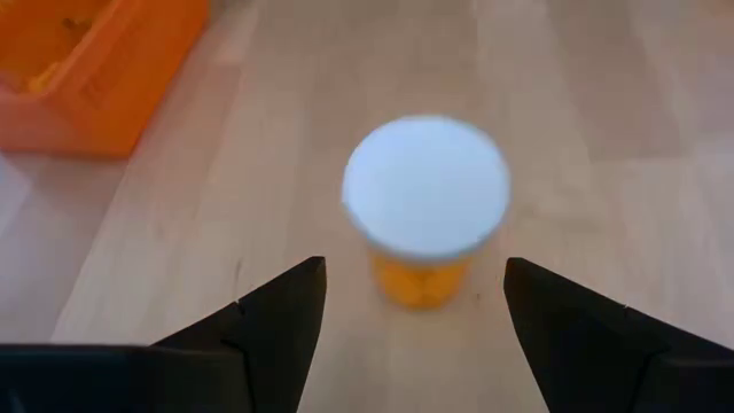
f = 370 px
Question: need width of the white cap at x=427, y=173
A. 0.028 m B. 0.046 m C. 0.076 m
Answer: B.

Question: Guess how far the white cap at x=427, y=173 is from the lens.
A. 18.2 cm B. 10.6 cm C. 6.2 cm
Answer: B.

